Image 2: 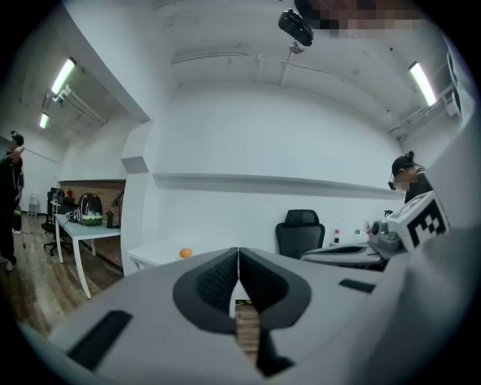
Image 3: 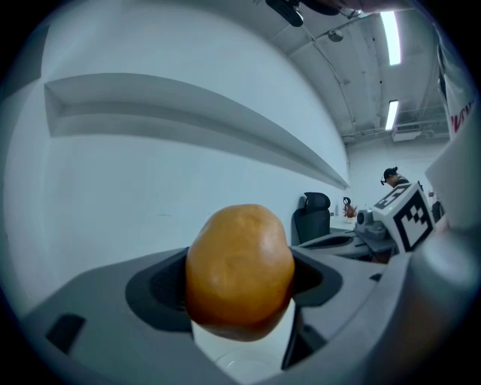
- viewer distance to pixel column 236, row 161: 0.554 m
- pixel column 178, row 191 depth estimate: 0.396 m
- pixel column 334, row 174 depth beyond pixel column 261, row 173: 0.821 m
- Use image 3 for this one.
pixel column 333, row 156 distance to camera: 1.251 m
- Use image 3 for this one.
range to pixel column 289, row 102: 0.623 m
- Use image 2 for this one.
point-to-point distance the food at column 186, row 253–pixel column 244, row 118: 1.467 m
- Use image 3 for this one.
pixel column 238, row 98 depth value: 0.377 m
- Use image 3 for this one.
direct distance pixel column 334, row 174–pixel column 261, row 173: 1.603 m
